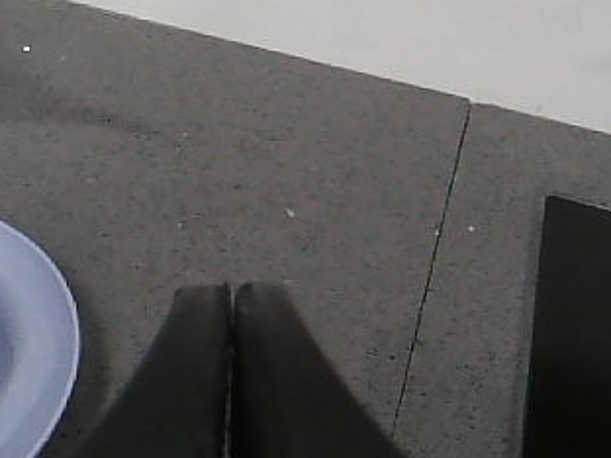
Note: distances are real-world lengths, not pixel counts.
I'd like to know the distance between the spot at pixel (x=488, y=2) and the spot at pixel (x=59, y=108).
30.7 centimetres
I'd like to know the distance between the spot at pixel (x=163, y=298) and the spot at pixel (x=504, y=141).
28.6 centimetres
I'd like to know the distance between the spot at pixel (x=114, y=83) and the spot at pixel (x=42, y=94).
5.3 centimetres
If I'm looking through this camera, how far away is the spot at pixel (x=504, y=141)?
68.8 centimetres
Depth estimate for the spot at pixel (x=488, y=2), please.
67.6 centimetres
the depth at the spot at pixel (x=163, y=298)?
52.7 centimetres
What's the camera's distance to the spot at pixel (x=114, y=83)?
68.3 centimetres
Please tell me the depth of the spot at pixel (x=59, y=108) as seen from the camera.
65.2 centimetres
